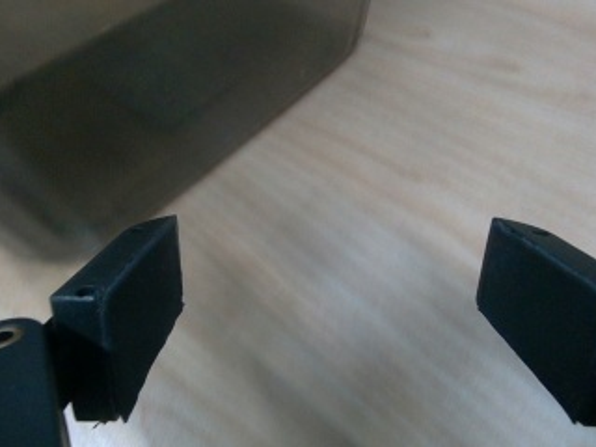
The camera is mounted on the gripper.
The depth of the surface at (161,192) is 166 mm.
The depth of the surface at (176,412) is 120 mm.
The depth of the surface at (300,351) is 129 mm.
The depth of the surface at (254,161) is 175 mm.
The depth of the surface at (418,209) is 159 mm.
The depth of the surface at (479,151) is 176 mm.
